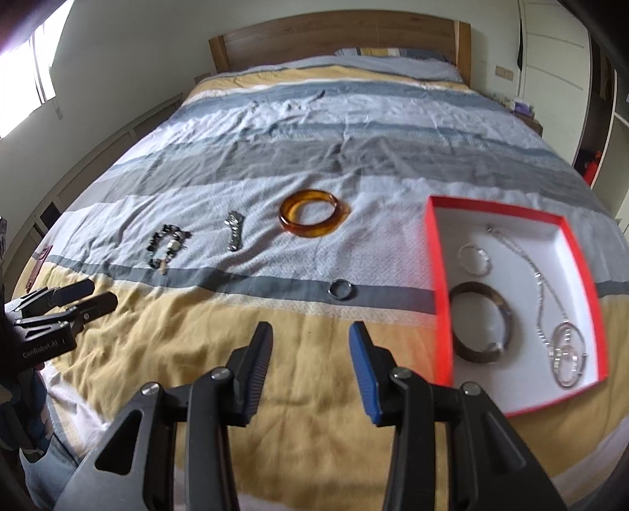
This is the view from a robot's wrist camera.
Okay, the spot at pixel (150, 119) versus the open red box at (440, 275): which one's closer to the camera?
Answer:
The open red box at (440, 275), it seems.
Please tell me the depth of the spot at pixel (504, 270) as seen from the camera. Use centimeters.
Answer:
The depth is 19.3 centimeters.
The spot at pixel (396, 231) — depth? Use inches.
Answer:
9.7 inches.
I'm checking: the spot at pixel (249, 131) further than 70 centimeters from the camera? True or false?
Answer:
false
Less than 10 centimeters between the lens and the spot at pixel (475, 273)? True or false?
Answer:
false
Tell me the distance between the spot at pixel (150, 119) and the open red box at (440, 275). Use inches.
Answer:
I get 82.4 inches.
